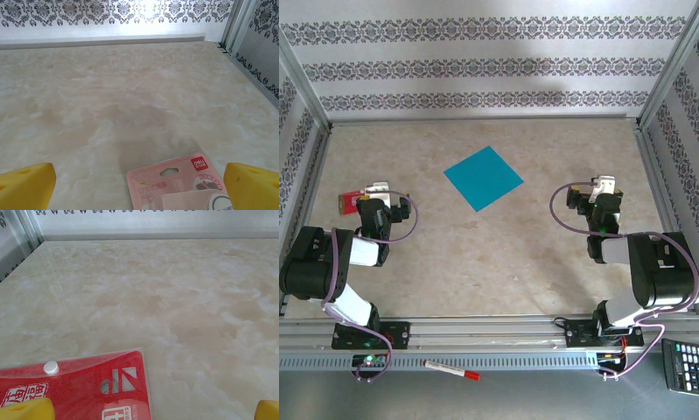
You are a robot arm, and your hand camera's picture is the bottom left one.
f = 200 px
How far is the red packet at pixel (79,403) from the end of the gripper fingers in m? Just the number. 0.094
